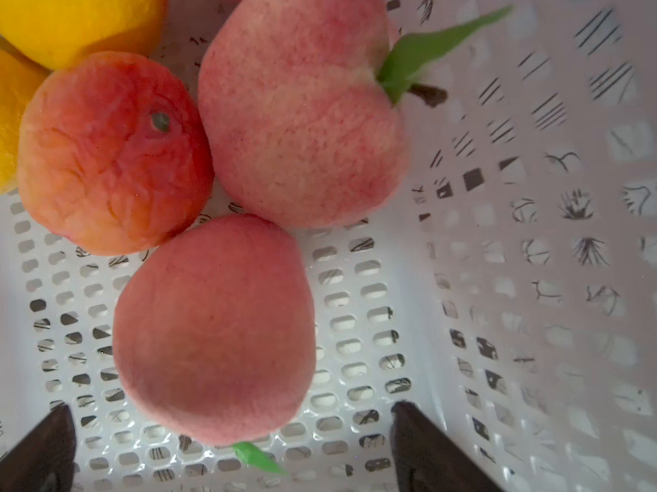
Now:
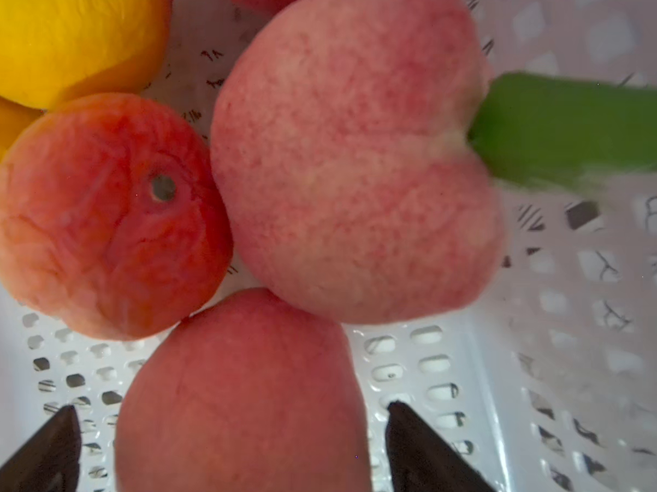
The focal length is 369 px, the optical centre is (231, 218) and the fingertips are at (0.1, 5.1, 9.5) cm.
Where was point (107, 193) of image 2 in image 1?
[120, 115]
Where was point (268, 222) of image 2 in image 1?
[239, 136]
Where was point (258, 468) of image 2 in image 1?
[228, 312]
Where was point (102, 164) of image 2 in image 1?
[116, 93]
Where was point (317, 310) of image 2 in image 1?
[275, 209]
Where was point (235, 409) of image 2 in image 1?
[212, 275]
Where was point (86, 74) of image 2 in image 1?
[102, 35]
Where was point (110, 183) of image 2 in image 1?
[122, 107]
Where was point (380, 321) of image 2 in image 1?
[320, 212]
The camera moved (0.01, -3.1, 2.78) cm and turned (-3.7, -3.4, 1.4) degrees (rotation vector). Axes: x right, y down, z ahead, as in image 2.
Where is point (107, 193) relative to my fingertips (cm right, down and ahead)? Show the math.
In image 1: (120, 115)
Lens distortion: small, but non-square pixels can throw off triangulation
Depth by eye ≈ 8.4 cm
Right of the camera = (x - centre x) * depth / focal length = (107 - 231) * 8.4 / 369 = -2.8 cm
Down from the camera = (y - centre y) * depth / focal length = (193 - 218) * 8.4 / 369 = -0.6 cm
Offset = (right, down, depth) - fingertips = (-2.8, -0.6, 8.4) - (0.1, 5.1, 9.5) = (-2.9, -5.7, -1.1) cm
If I closed now, would that point be between the fingertips? no
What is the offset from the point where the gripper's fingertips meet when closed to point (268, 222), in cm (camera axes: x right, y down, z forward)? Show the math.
In image 1: (239, 136)
Lens distortion: small
With the camera's turn undone = (239, 136) rotated by (3.7, 3.4, -1.4) degrees = (259, 110)
Shift in y = 110 - 222 = -112 px
Pixels from centre = 110 - 218 = -108 px
Depth = (focal length * move down - pixels from centre * move ahead) / shift = (369 * (-3.1) - (-108) * 2.78) / (-112) = (-1143.9 - (-300.24)) / (-112) = -843.66 / (-112) = 7.5 cm
Right of the camera = (x - centre x) * depth / focal length = (268 - 231) * 7.5 / 369 = 0.8 cm
Down from the camera = (y - centre y) * depth / focal length = (222 - 218) * 7.5 / 369 = 0.1 cm
Offset = (right, down, depth) - fingertips = (0.8, 0.1, 7.5) - (0.1, 5.1, 9.5) = (0.7, -5.0, -2.0) cm
If I closed now, would that point be between the fingertips? no
